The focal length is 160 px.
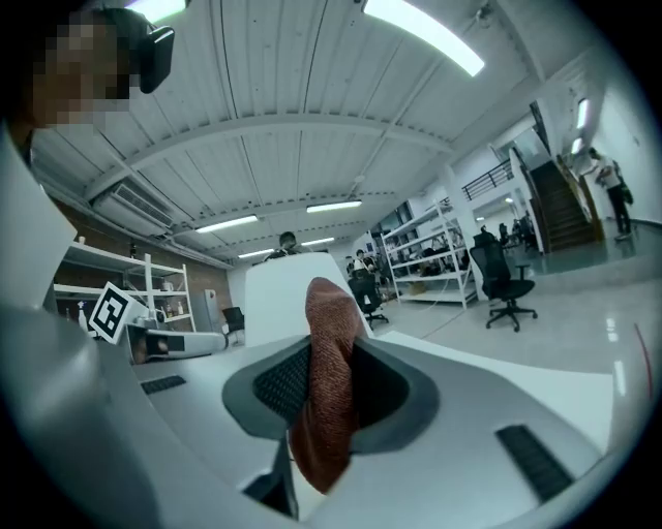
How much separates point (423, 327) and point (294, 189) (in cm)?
332.5

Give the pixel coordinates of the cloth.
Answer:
(329, 382)

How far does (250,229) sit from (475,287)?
5377mm

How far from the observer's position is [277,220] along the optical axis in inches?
152.10

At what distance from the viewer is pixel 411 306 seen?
10.920 ft

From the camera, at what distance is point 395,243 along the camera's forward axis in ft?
13.739

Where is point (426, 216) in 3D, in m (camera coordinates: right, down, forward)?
(1.898, -0.912, 2.819)

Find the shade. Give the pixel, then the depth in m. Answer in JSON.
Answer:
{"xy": [281, 294], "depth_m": 0.173}

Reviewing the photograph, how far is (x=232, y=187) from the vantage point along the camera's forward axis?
222.3 centimetres

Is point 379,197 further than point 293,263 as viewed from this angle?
Yes

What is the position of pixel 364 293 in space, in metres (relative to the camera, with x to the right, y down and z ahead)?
(0.589, 0.604, 2.825)

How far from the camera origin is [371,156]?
2.128 metres

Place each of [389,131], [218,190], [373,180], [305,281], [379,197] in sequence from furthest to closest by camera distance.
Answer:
1. [379,197]
2. [373,180]
3. [218,190]
4. [389,131]
5. [305,281]

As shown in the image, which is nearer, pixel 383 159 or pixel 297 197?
pixel 383 159

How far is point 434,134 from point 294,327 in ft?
10.693

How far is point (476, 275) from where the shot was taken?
2.193 m

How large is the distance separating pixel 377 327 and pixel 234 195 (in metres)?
3.617

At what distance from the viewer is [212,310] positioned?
3.337m

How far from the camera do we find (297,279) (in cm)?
18.0
